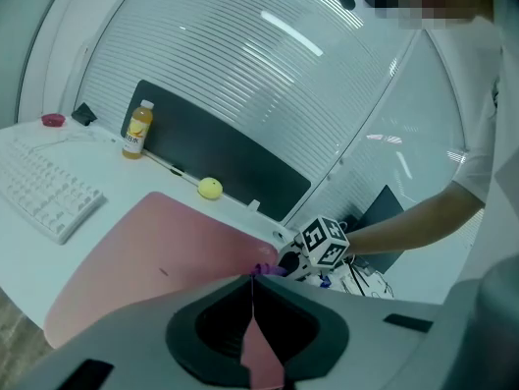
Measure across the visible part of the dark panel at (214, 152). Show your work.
Actual size: about 22.7 cm
Edges: (200, 178), (229, 125)
Apparent size = sqrt((229 - 200)^2 + (178 - 125)^2) = 60 px
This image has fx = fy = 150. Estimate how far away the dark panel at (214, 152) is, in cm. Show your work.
Depth = focal length * actual size / apparent size = 150 * 22.7 / 60 = 56.8 cm
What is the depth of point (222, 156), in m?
0.532
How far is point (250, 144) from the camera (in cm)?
51.7
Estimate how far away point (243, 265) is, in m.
0.356
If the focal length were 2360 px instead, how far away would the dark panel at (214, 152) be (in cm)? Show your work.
Depth = focal length * actual size / apparent size = 2360 * 22.7 / 60 = 892.9 cm
